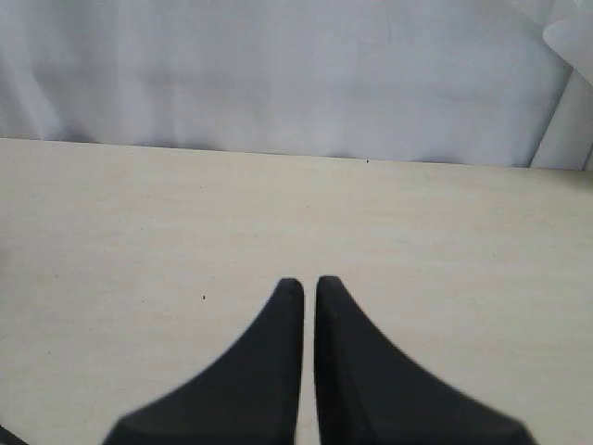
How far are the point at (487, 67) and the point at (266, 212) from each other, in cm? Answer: About 39.2 centimeters, straight-line.
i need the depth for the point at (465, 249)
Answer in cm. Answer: Its depth is about 53.1 centimeters.
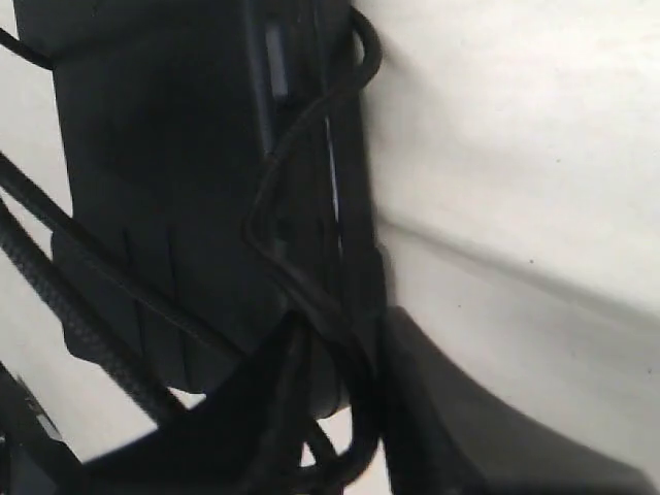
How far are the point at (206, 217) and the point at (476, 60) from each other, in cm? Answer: About 11.8 centimeters, straight-line.
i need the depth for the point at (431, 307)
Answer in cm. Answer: Its depth is about 20.6 centimeters.
